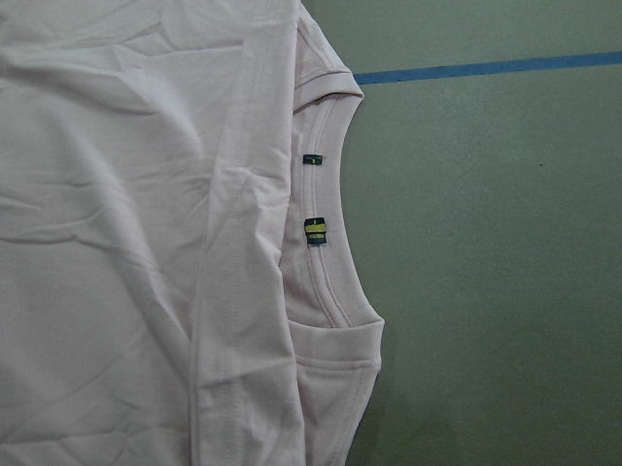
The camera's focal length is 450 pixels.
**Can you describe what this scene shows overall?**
A pale pink garment lies spread over the left side of a plain grey-green surface, with its neckline facing right. Two small dark tags are visible inside the collar, the lower one with a yellowish band. A strip of blue runs across the surface at the upper right.

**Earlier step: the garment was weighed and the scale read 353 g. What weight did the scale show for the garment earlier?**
353 g

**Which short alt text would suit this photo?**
A pale pink shirt lying on a grey-green surface with its collar toward the right.

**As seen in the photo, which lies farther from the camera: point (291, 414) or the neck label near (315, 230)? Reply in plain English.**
When point (291, 414) and the neck label near (315, 230) are compared by camera distance, the farther is the neck label near (315, 230).

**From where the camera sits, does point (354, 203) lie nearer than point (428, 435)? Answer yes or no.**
No

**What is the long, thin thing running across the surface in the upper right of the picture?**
A blue line, like tape

